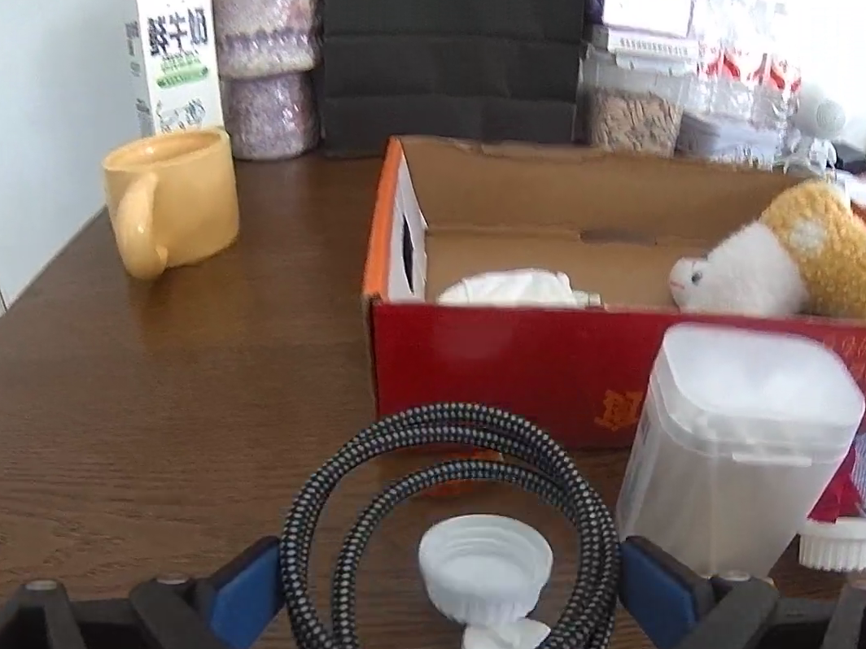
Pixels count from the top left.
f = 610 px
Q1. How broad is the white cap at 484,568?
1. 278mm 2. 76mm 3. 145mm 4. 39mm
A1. 4. 39mm

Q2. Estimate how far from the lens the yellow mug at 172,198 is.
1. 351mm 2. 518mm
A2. 1. 351mm

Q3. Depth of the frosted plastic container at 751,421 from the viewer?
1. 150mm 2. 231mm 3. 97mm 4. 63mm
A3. 1. 150mm

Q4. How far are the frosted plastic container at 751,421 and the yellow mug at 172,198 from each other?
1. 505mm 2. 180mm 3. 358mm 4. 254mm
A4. 3. 358mm

